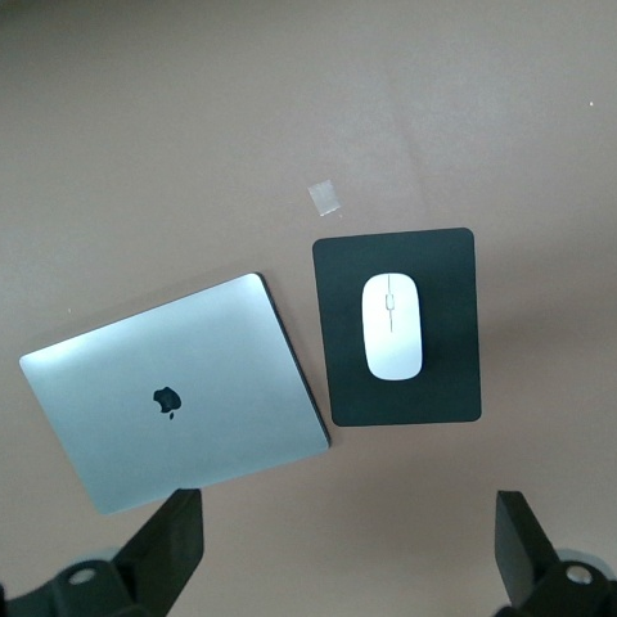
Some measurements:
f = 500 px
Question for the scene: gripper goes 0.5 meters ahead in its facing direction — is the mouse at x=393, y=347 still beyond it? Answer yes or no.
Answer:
No.
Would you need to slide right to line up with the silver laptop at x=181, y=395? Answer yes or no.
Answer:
No.
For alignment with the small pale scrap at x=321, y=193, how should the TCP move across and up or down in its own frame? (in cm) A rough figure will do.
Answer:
left: 5 and up: 15
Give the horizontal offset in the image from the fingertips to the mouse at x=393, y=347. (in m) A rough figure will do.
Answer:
right: 0.02
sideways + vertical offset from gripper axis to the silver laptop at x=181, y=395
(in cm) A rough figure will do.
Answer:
left: 21 and down: 6
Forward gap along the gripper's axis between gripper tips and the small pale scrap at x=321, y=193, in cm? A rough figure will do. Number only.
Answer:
34
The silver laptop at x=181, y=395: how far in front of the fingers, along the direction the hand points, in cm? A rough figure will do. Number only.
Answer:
38
